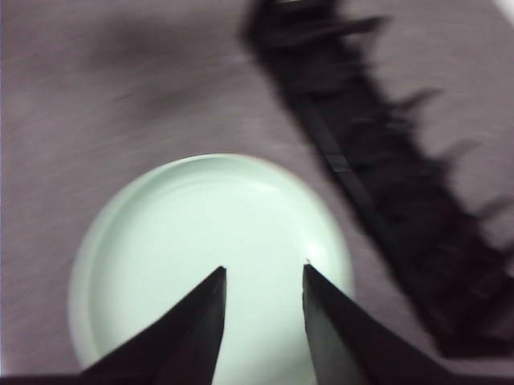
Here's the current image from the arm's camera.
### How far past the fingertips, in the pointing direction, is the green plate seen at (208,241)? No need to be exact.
17cm.

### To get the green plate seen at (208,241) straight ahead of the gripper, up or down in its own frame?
Down.

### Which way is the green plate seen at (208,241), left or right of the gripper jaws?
Left.

